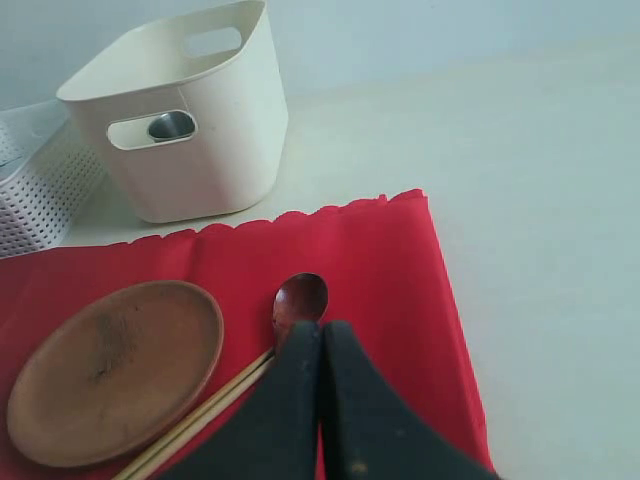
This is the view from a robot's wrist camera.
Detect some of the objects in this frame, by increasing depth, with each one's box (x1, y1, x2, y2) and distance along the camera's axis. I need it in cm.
1. wooden chopstick: [113, 349, 274, 480], 29.4 cm
2. brown wooden plate: [7, 281, 224, 467], 34.6 cm
3. brown spoon: [273, 273, 328, 352], 35.9 cm
4. red cloth: [0, 190, 492, 480], 37.7 cm
5. white plastic bin: [57, 1, 288, 222], 42.6 cm
6. white perforated basket: [0, 122, 103, 258], 49.9 cm

